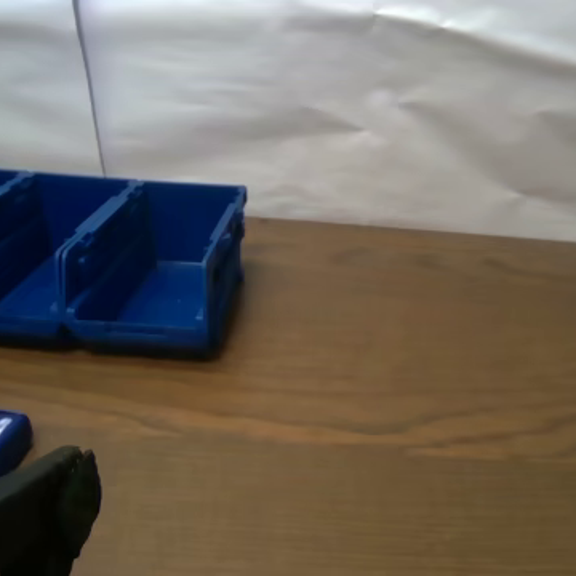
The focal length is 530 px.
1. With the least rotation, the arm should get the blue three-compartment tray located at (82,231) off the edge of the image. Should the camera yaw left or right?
Right.
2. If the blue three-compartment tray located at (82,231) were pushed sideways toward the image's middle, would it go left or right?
Right.
